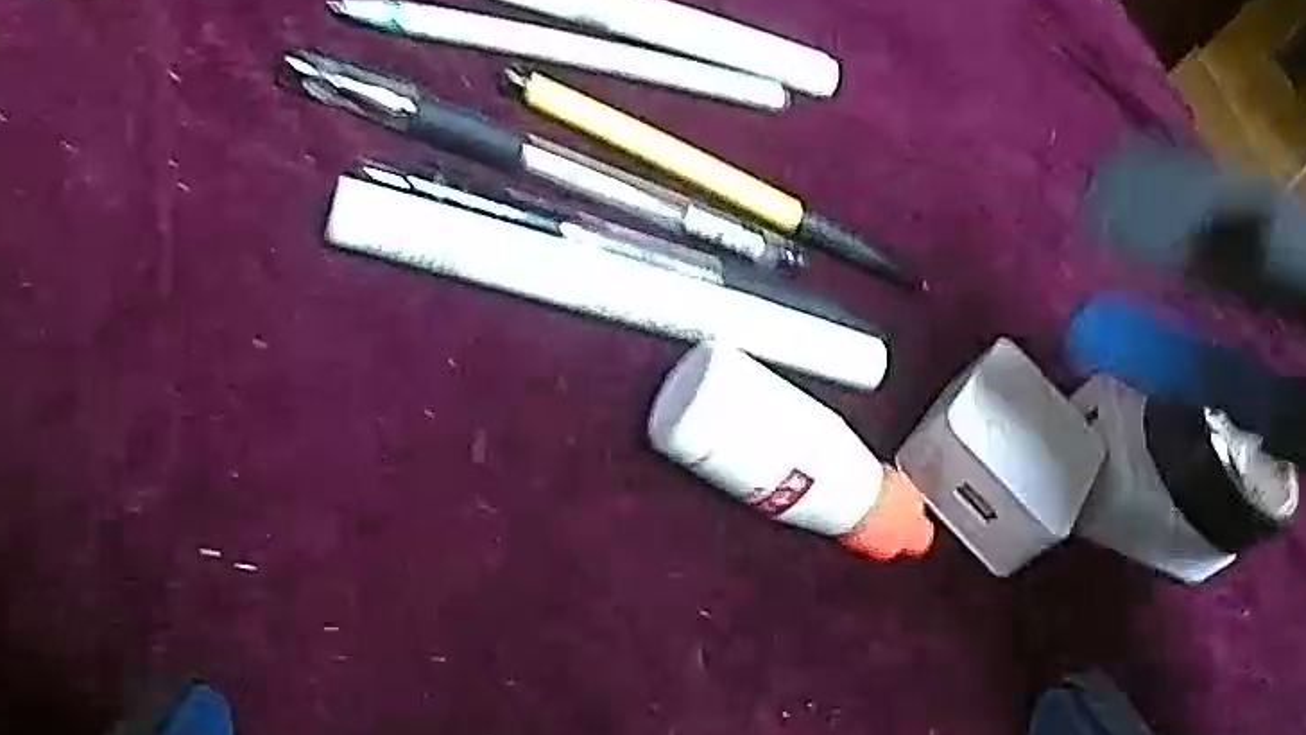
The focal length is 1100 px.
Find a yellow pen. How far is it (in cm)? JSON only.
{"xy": [565, 106], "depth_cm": 29.3}
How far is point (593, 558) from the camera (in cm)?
22.2
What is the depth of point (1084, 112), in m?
0.491
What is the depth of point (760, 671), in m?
0.225
